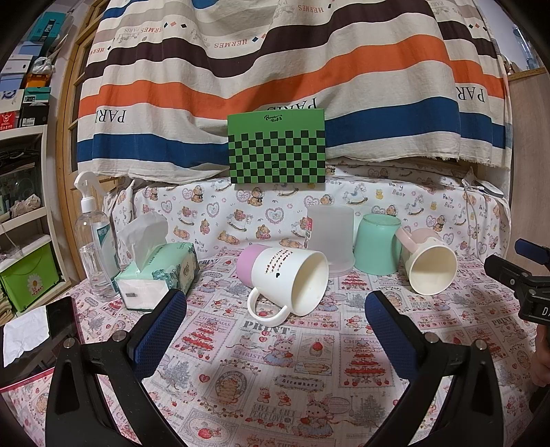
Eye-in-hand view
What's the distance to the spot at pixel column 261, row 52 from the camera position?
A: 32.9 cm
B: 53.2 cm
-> A: 32.9 cm
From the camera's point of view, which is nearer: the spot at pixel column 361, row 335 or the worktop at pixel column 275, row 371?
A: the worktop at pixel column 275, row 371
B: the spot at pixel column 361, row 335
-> A: the worktop at pixel column 275, row 371
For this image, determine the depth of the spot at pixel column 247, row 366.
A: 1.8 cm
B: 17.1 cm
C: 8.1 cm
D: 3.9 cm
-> B: 17.1 cm
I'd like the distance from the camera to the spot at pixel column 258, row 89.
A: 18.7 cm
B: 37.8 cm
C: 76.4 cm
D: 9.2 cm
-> B: 37.8 cm
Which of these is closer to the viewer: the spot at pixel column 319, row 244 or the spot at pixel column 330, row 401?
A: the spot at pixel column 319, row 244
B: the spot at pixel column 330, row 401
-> B: the spot at pixel column 330, row 401
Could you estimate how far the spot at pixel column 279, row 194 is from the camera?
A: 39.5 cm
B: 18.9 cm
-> A: 39.5 cm
